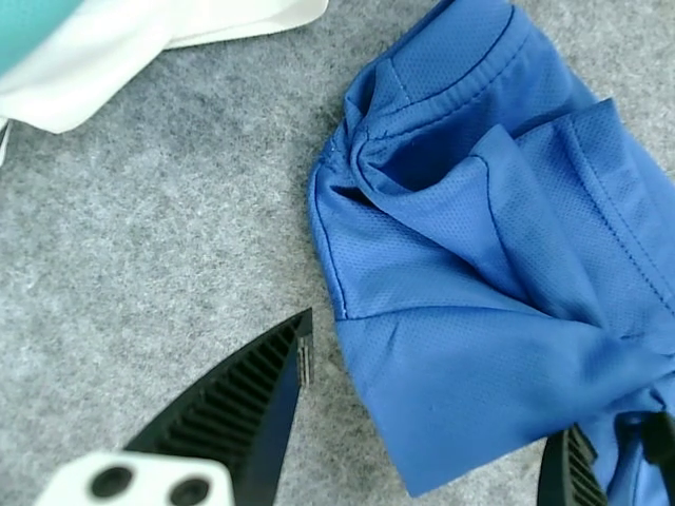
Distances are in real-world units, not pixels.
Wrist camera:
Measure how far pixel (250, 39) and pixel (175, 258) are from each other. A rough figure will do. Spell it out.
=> Seventy-five millimetres.
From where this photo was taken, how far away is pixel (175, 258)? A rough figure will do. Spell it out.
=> One hundred sixty-two millimetres.
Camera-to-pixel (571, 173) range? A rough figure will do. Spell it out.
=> One hundred fifty-two millimetres.
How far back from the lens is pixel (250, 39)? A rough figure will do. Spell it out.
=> One hundred fifty-three millimetres.
